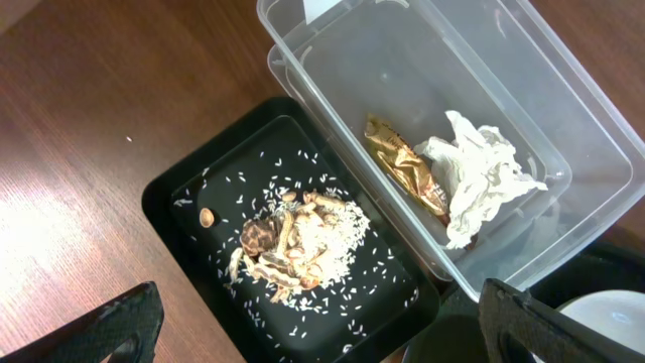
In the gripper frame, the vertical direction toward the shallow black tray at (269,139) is down.
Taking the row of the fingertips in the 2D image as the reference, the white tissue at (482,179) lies above it.
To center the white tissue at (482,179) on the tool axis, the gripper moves 152 millimeters right and 63 millimeters down.
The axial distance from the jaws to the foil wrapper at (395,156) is 241 millimeters.
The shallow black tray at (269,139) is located 285 millimeters from the end effector's fingertips.
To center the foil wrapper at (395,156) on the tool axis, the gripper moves 73 millimeters right and 51 millimeters down.
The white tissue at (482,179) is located 268 millimeters from the end effector's fingertips.
